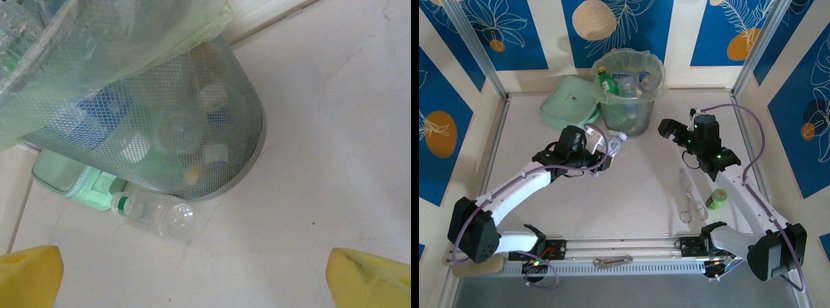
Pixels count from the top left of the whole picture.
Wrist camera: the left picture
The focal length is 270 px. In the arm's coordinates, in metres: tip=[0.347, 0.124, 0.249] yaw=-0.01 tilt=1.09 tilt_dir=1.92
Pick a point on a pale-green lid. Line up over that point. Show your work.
Pale-green lid: at (65, 178)
Going straight down, the gripper lands at: (327, 296)
Offset right in the image ≈ -0.374 m
Offset up in the image ≈ 0.194 m
Image right, in the arm's axes = (cos(yaw), sin(yaw)) = (cos(-0.01), sin(-0.01)) = (1.000, -0.010)
Image up, in the arm's axes = (-sin(yaw), cos(yaw)) = (0.010, 1.000)
Move = offset right * image right + offset up * image up = -0.374 * (1.000, -0.010) + 0.194 * (0.010, 1.000) = (-0.372, 0.198) m
Target = tip + move = (0.347, 0.124) + (-0.372, 0.198) = (-0.025, 0.322) m
Distance to move = sqrt((-0.372)^2 + 0.198^2) = 0.421 m
Lined up to begin with (within 0.02 m)? 0.421 >= 0.02, so no
